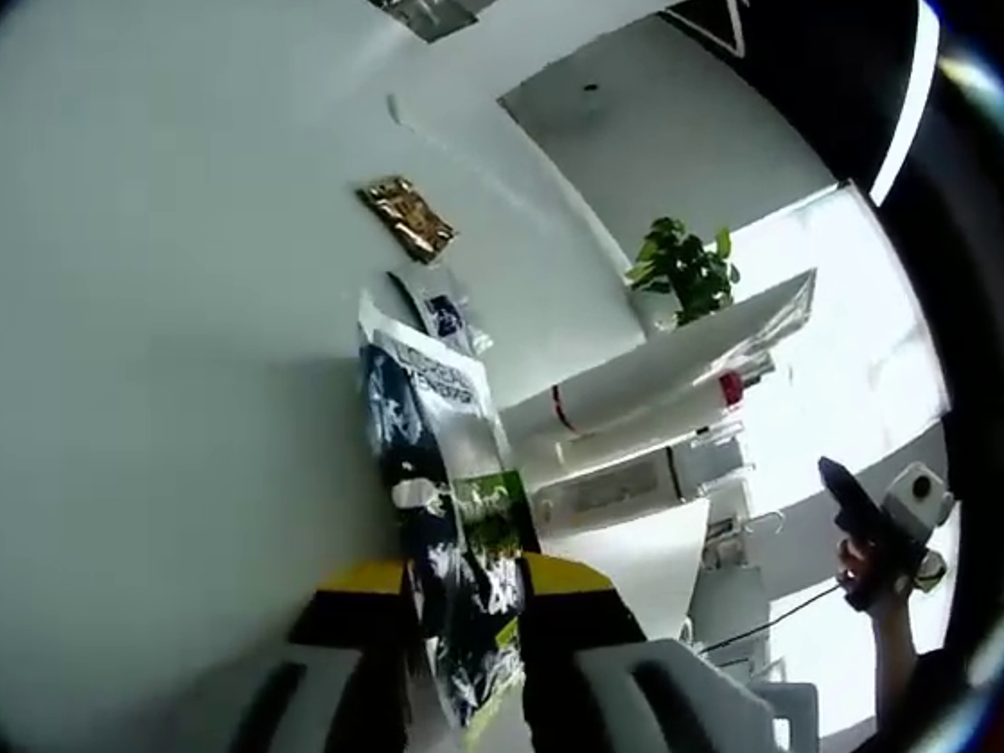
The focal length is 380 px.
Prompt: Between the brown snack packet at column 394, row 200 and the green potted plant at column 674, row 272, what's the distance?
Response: 87.9 centimetres

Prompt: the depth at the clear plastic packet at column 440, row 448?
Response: 14.2 centimetres

